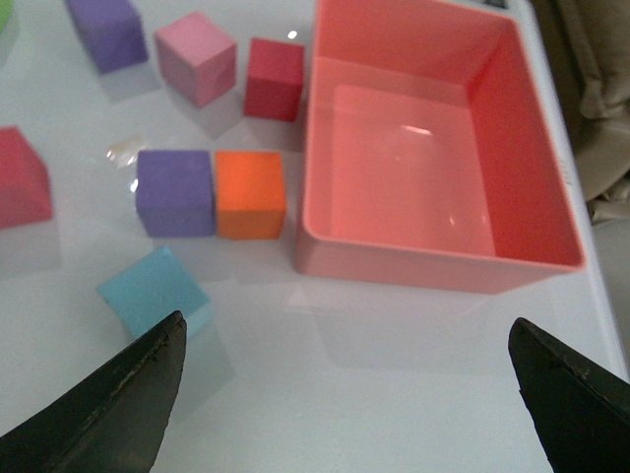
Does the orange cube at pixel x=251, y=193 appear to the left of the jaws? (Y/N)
Y.

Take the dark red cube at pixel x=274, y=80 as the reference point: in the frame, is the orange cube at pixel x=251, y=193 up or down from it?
Down.

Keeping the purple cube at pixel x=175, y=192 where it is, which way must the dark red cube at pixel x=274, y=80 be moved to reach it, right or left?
Left.

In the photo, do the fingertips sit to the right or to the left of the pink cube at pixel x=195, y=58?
Right.

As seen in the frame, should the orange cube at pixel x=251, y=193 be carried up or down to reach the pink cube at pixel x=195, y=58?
Up.

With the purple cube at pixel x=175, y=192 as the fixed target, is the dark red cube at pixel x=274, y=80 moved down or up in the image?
Down.

